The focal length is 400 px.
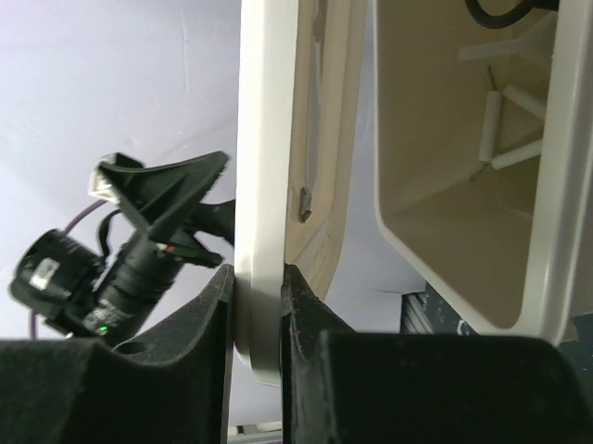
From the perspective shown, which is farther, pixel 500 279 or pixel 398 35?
pixel 398 35

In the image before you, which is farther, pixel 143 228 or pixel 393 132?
pixel 393 132

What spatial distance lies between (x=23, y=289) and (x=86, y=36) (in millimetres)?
321

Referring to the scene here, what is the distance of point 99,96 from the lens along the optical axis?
51.7cm

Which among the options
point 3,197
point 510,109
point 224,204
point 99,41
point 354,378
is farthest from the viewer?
point 3,197

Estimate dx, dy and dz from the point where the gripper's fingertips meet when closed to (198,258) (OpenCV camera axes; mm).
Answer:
(-72, 13, 199)

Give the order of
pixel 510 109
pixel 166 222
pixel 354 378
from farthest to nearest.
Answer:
pixel 510 109
pixel 166 222
pixel 354 378

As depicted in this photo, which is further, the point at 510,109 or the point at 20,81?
the point at 20,81

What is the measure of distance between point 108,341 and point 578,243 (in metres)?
0.364

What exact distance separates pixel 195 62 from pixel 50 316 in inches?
13.66

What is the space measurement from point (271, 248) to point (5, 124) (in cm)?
57.1

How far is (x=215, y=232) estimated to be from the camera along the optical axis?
412 millimetres

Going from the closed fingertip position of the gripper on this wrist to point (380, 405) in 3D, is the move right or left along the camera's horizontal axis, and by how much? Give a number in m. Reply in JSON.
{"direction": "right", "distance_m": 0.020}

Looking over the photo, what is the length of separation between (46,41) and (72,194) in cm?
20.4

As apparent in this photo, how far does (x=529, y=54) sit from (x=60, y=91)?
52.3cm

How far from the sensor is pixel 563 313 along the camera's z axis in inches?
5.90

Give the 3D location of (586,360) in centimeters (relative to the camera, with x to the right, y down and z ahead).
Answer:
(23.0, 11.0, 32.4)

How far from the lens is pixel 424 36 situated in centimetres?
30.4

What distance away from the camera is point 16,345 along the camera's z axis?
0.107 ft

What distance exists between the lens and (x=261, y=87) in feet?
0.346

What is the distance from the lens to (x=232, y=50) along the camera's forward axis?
513mm

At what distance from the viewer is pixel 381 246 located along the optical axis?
2.200ft

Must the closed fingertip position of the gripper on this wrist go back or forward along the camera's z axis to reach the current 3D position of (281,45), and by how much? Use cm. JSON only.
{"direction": "back", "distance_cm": 4.6}

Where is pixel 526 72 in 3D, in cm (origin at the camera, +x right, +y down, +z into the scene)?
(17.5, -11.4, 31.1)

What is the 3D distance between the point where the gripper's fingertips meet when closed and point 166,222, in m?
0.172

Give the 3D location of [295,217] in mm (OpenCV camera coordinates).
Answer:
(-1, -1, 127)

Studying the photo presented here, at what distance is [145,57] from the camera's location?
0.504m
